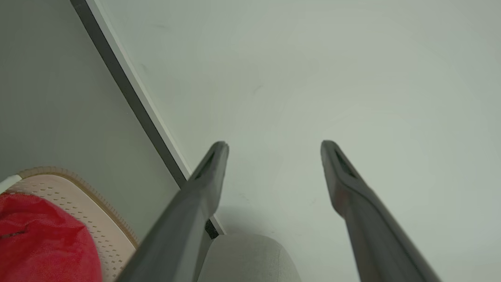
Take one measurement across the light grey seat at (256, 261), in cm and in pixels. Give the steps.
Actual size ≈ 25.8 cm
Edges: (204, 261), (291, 261)
Size in the image = 291 − 204 = 87 px
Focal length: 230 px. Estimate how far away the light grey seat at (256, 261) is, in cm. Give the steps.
Depth = focal length × actual size ÷ size in the image = 230 × 25.8 ÷ 87 = 68.2 cm
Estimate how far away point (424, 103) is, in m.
0.572
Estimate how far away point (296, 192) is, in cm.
75.5
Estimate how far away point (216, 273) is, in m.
0.614
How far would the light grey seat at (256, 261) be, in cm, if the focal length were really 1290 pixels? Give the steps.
Depth = focal length × actual size ÷ size in the image = 1290 × 25.8 ÷ 87 = 382.6 cm
